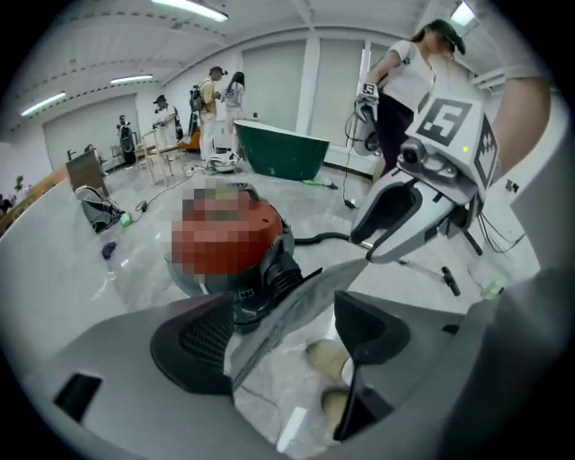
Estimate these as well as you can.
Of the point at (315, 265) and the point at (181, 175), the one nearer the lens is the point at (315, 265).
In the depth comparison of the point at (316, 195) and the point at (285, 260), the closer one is the point at (285, 260).
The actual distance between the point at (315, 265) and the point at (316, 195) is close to 2.8 feet.
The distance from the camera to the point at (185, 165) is 6.5 feet.
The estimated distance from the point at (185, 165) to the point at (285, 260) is 9.1 feet.
